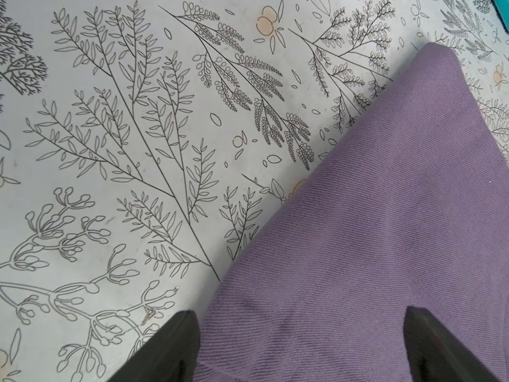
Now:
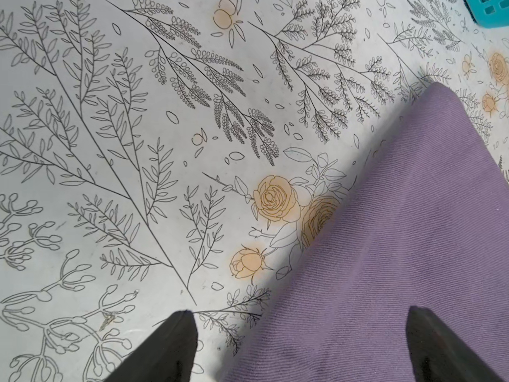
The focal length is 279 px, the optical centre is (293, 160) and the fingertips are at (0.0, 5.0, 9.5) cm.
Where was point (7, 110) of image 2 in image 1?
[67, 107]
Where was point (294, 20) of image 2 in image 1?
[332, 28]
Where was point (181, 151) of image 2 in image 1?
[222, 152]
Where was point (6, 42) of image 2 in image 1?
[70, 44]
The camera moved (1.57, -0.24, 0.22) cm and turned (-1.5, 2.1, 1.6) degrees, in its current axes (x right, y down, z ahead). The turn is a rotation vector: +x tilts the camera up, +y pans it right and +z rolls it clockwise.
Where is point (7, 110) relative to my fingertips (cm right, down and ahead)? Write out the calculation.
In image 1: (67, 107)
Lens distortion: small
Without the rotation = (67, 107) rotated by (1.5, -2.1, -1.6) degrees = (47, 104)
Parallax in x = 47 − 7 = 40 px
Pixels from centre = 47 − 293 = -246 px
Depth = (focal length × move right − pixels from centre × move ahead) ÷ parallax = (279 × 1.57 − (-246) × 0.22) ÷ 40 = (438.03 − (-54.12)) ÷ 40 = 492.15 ÷ 40 = 12.3 cm
Right of the camera = (x − centre x) × depth ÷ focal length = (7 − 293) × 12.3 ÷ 279 = -12.6 cm
Down from the camera = (y − centre y) × depth ÷ focal length = (110 − 160) × 12.3 ÷ 279 = -2.2 cm
Offset = (right, down, depth) − fingertips = (-12.6, -2.2, 12.3) − (0.0, 5.0, 9.5) = (-12.6, -7.2, 2.8) cm
Would closing now pinch that exact spot? no
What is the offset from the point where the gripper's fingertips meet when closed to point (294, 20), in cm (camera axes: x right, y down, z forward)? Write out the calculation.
In image 1: (332, 28)
Lens distortion: small
Without the rotation = (332, 28) rotated by (1.5, -2.1, -1.6) degrees = (318, 19)
Parallax in x = 318 − 294 = 24 px
Pixels from centre = 318 − 293 = 25 px
Depth = (focal length × move right − pixels from centre × move ahead) ÷ parallax = (279 × 1.57 − 25 × 0.22) ÷ 24 = (438.03 − 5.5) ÷ 24 = 432.53 ÷ 24 = 18.0 cm
Right of the camera ≈ 0.1 cm
Down from the camera ≈ -8.5 cm
Offset = (right, down, depth) − fingertips = (0.1, -8.5, 18.0) − (0.0, 5.0, 9.5) = (0.1, -13.5, 8.5) cm
Would closing now pinch that exact spot? no
